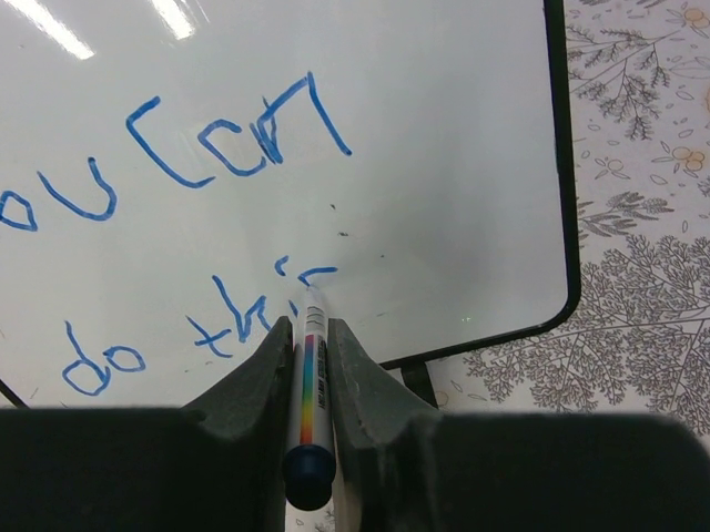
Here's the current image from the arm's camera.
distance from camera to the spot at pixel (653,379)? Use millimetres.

~258 mm

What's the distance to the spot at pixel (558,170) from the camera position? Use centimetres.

~19.0 cm

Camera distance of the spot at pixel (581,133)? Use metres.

~0.314 m

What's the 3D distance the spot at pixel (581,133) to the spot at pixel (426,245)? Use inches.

~6.8 in

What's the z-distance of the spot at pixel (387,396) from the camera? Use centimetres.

~8.7 cm

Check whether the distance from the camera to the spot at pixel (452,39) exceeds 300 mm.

Nope

